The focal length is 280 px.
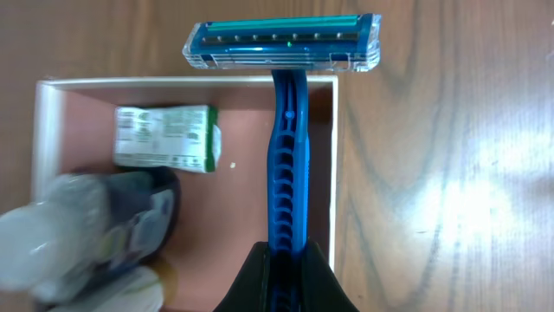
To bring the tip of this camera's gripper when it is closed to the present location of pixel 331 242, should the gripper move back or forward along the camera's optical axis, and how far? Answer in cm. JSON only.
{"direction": "forward", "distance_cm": 6.0}

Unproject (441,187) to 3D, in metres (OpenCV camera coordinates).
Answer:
(0.134, 0.026, 0.231)

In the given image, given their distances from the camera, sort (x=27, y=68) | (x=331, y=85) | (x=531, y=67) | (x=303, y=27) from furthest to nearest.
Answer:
1. (x=27, y=68)
2. (x=531, y=67)
3. (x=331, y=85)
4. (x=303, y=27)

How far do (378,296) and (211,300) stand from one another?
0.486 ft

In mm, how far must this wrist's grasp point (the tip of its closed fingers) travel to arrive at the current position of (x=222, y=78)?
120

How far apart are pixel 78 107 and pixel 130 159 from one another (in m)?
0.057

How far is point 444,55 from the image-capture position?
0.235m

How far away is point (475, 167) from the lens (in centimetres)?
22.8

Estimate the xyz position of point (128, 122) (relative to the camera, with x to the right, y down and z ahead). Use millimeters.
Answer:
(-132, -29, 244)

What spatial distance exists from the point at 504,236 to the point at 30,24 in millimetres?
503

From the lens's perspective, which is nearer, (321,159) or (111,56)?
(321,159)

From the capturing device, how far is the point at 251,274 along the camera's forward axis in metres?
0.071

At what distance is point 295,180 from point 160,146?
0.191m

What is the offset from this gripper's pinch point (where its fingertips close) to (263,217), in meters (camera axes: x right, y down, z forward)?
(-0.013, 0.021, 0.157)

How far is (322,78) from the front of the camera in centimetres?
16.3

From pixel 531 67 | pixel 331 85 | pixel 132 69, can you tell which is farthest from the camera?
pixel 132 69

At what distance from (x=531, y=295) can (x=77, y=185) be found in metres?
0.337

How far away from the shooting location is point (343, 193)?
0.800ft

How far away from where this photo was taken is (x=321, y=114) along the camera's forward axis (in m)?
0.241

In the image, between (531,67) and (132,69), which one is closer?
(531,67)

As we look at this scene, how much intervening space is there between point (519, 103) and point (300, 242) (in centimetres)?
24.6

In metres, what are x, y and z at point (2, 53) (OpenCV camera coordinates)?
(-0.306, -0.114, 0.308)

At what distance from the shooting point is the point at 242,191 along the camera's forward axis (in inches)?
10.10

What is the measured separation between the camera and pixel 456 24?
234mm

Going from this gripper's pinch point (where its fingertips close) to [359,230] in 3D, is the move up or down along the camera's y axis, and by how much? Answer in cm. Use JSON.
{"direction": "down", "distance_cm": 3.0}

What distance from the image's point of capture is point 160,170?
244mm
